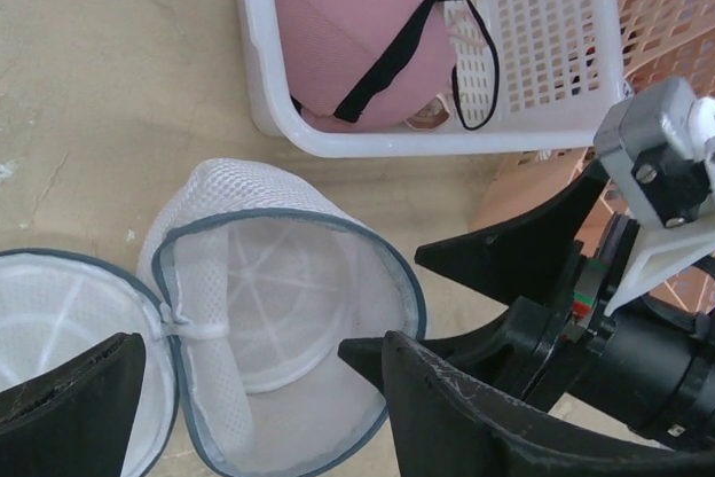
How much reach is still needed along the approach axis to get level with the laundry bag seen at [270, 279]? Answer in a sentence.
For the fingertips to be even with the laundry bag seen at [270, 279], the arm must advance 15.9 cm.

